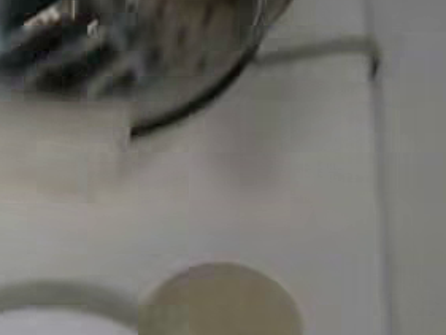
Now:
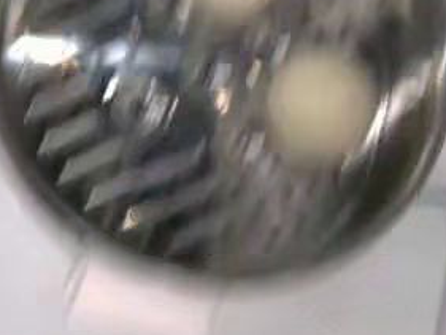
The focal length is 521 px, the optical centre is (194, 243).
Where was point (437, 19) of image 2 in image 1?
out of view
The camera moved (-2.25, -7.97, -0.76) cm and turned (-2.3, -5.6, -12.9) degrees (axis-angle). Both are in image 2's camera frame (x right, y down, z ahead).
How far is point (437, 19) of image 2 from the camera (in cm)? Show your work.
Match in image 1: out of view, so can't triangulate
Depth by eye ≈ 31.8 cm
